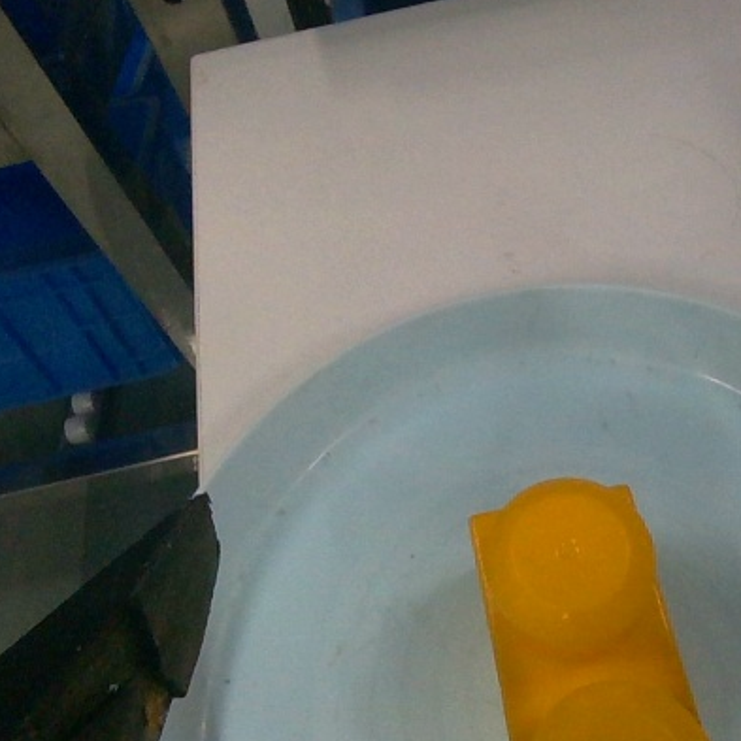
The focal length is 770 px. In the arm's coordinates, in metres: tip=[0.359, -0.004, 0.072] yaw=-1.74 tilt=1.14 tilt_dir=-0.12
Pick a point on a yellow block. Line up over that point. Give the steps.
Yellow block: pixel (594, 683)
Spot straight below the gripper: (524, 584)
Offset right in the image ~ 0.008 m
Offset up in the image ~ -0.013 m
Image right, in the arm's axes = (cos(yaw), sin(yaw)) = (cos(-1.74), sin(-1.74)) = (-0.168, -0.986)
Image up, in the arm's axes = (-sin(yaw), cos(yaw)) = (0.986, -0.168)
Move = offset right * image right + offset up * image up = 0.008 * (-0.168, -0.986) + (-0.013) * (0.986, -0.168) = (-0.014, -0.006) m
Target = tip + move = (0.359, -0.004) + (-0.014, -0.006) = (0.345, -0.010) m
Distance to move = sqrt((-0.014)**2 + (-0.006)**2) = 0.015 m
Lined up before moving (within 0.02 m)? 0.015 < 0.02, so yes
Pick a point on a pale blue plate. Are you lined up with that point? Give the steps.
Pale blue plate: pixel (347, 677)
Spot straight below the gripper: (524, 584)
Offset right in the image ~ -0.042 m
Offset up in the image ~ 0.001 m
Image right, in the arm's axes = (cos(yaw), sin(yaw)) = (cos(-1.74), sin(-1.74)) = (-0.168, -0.986)
Image up, in the arm's axes = (-sin(yaw), cos(yaw)) = (0.986, -0.168)
Move = offset right * image right + offset up * image up = -0.042 * (-0.168, -0.986) + 0.001 * (0.986, -0.168) = (0.008, 0.041) m
Target = tip + move = (0.359, -0.004) + (0.008, 0.041) = (0.367, 0.037) m
Distance to move = sqrt(0.008**2 + 0.041**2) = 0.042 m
Lined up (within 0.02 m)? 0.042 >= 0.02, so no
